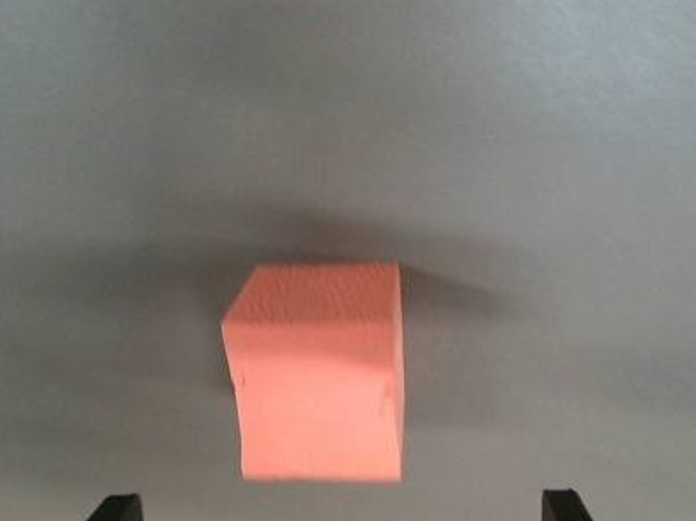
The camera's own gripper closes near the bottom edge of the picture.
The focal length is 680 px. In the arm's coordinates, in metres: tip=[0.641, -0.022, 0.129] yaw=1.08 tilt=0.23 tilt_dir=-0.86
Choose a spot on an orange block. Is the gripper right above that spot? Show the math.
Orange block: pixel (312, 329)
Going straight down, the gripper lands at: (372, 363)
Gap right in the image ≈ -0.021 m
Gap up in the image ≈ 0.012 m
Image right, in the arm's axes = (cos(yaw), sin(yaw)) = (cos(1.08), sin(1.08)) = (0.471, 0.882)
Image up, in the arm's axes = (-sin(yaw), cos(yaw)) = (-0.882, 0.471)
Move = gap right · image right + gap up · image up = -0.021 · (0.471, 0.882) + 0.012 · (-0.882, 0.471) = (-0.020, -0.013) m
Target = tip + move = (0.641, -0.022) + (-0.020, -0.013) = (0.621, -0.035) m
Length of the move = √((-0.020)² + (-0.013)²) = 0.024 m
Lined up (within 0.02 m)? 0.024 ≥ 0.02, so no
